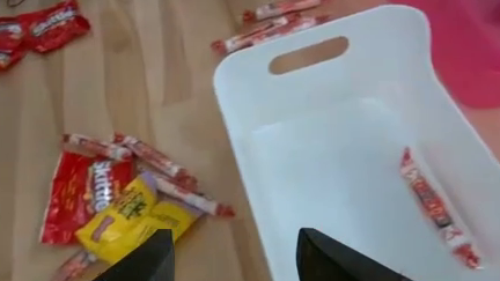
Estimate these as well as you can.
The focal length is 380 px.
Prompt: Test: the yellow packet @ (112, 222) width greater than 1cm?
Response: yes

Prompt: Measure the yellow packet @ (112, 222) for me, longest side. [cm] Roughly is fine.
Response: 7cm

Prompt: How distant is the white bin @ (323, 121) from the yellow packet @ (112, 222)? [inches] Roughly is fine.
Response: 7in

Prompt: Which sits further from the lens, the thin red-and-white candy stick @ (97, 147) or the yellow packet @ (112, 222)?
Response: the thin red-and-white candy stick

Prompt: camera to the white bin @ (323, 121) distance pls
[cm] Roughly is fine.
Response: 30cm

